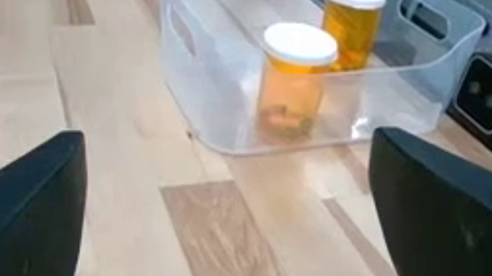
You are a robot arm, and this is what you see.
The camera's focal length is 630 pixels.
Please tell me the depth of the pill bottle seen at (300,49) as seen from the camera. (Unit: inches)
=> 15 in
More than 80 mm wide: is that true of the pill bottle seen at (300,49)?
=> nope
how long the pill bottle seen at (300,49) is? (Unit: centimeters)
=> 7 cm
